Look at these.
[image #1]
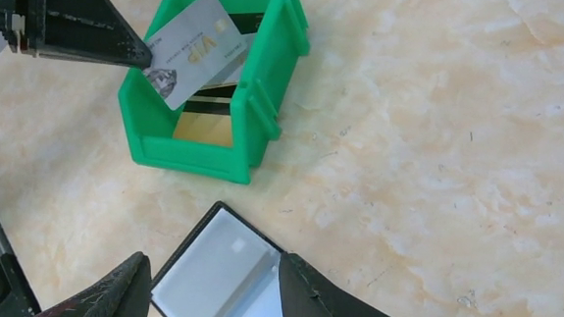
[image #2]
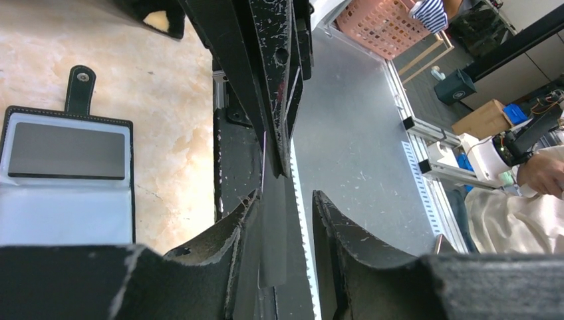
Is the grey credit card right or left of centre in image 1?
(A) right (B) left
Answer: (B)
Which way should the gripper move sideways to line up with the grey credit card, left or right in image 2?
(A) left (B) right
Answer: (A)
